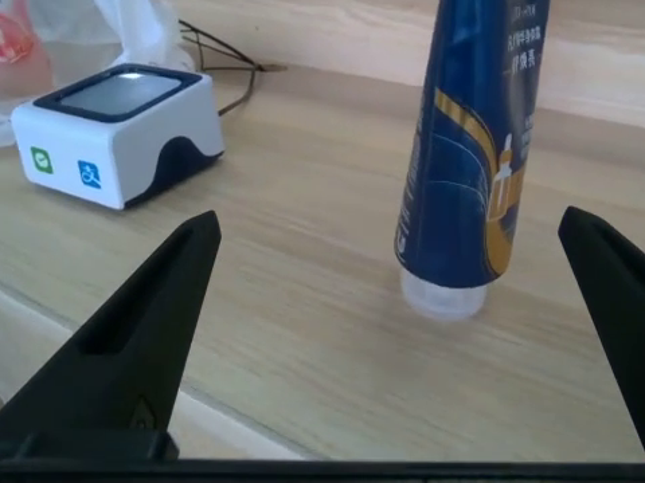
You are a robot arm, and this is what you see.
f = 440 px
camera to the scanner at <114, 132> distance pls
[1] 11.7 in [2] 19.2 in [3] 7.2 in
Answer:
[1] 11.7 in
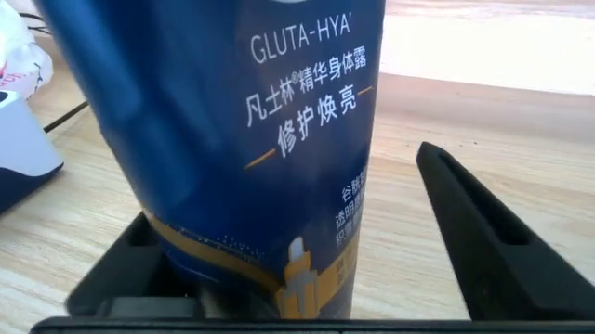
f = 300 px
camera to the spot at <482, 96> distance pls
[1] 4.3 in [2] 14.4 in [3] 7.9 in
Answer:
[2] 14.4 in
